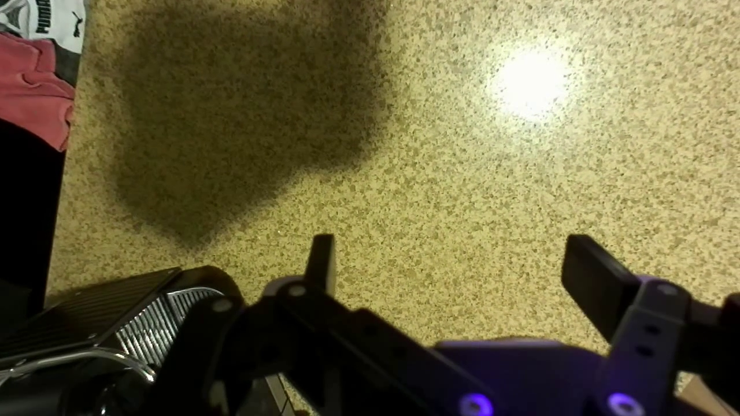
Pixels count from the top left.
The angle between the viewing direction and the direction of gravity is 17°.
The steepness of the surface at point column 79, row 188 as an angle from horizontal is 0°.
